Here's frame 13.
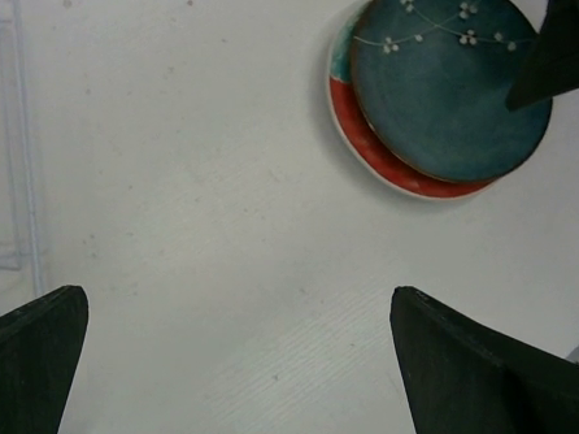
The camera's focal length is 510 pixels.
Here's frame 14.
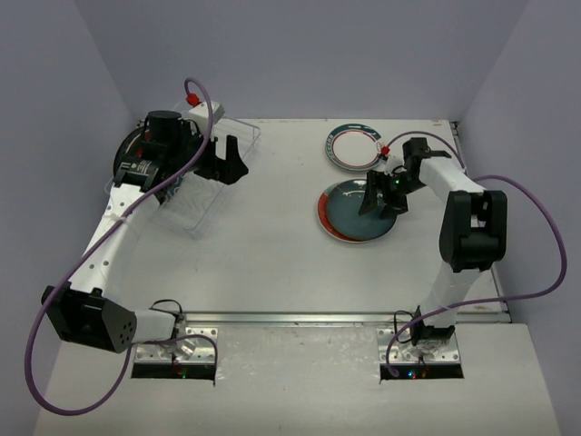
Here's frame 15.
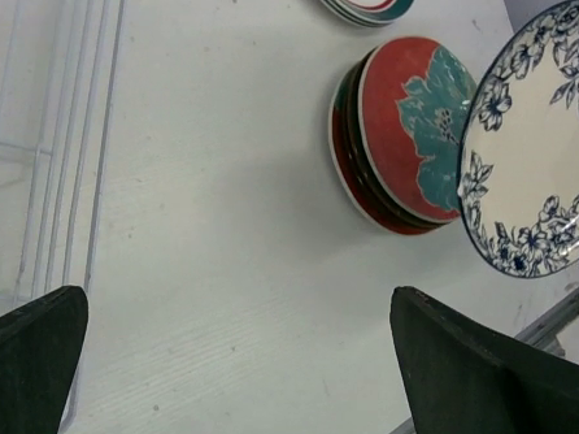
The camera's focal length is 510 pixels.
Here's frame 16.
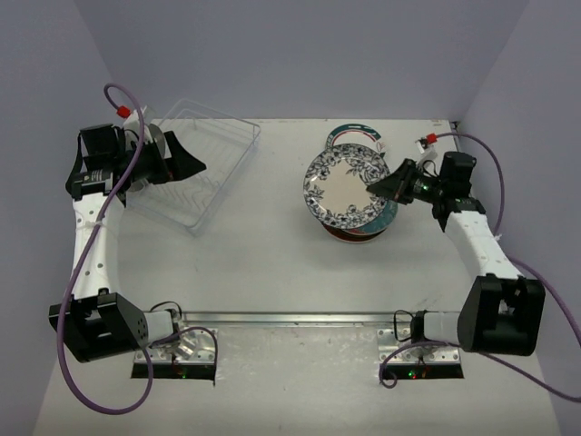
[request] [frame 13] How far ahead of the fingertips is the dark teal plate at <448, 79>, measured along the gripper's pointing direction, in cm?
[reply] 35.0
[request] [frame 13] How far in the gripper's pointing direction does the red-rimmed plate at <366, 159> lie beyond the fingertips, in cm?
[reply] 26.0
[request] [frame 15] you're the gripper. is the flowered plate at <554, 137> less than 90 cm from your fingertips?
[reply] yes
